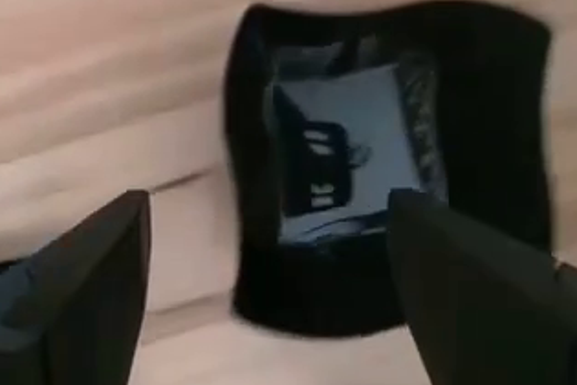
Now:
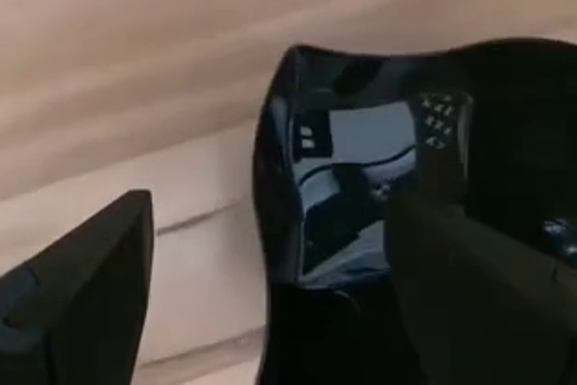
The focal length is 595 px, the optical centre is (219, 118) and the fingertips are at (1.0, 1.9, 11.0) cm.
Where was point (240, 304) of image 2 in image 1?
[217, 255]
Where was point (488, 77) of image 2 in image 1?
[431, 38]
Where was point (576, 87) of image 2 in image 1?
[508, 45]
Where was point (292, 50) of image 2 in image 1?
[250, 10]
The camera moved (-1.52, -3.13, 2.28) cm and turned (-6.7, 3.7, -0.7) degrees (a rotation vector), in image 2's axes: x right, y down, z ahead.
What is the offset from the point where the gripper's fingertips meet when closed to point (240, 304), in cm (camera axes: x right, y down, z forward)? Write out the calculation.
Same point in image 1: (217, 255)
Lens distortion: small
Corrected for the turn = (217, 255) rotated by (6.7, -3.7, 0.7) degrees = (178, 183)
Disparity in y = 183 − 304 = -121 px
Pixels from centre = 183 − 118 = 65 px
Depth = (focal length × move down − pixels from centre × move ahead) ÷ disparity = (595 × (-3.13) − 65 × 2.28) ÷ (-121) = (-1862.35 − 148.2) ÷ (-121) = -2010.55 ÷ (-121) = 16.6 cm
Right of the camera = (x − centre x) × depth ÷ focal length = (240 − 219) × 16.6 ÷ 595 = 0.6 cm
Down from the camera = (y − centre y) × depth ÷ focal length = (304 − 118) × 16.6 ÷ 595 = 5.2 cm
Offset = (right, down, depth) − fingertips = (0.6, 5.2, 16.6) − (1.0, 1.9, 11.0) = (-0.4, 3.3, 5.6) cm
Between the fingers? no
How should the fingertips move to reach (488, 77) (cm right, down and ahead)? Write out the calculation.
Same point in image 1: (431, 38)
Lens distortion: small
Corrected for the turn = (431, 38) rotated by (6.7, -3.7, 0.7) degrees = (394, -29)
Disparity in y = -29 − 77 = -106 px
Pixels from centre = -29 − 118 = -147 px
Depth = (focal length × move down − pixels from centre × move ahead) ÷ disparity = (595 × (-3.13) − (-147) × 2.28) ÷ (-106) = (-1862.35 − (-335.16)) ÷ (-106) = -1527.19 ÷ (-106) = 14.4 cm
Right of the camera = (x − centre x) × depth ÷ focal length = (488 − 219) × 14.4 ÷ 595 = 6.5 cm
Down from the camera = (y − centre y) × depth ÷ focal length = (77 − 118) × 14.4 ÷ 595 = -1.0 cm
Offset = (right, down, depth) − fingertips = (6.5, -1.0, 14.4) − (1.0, 1.9, 11.0) = (5.5, -2.9, 3.4) cm
Between the fingers? no
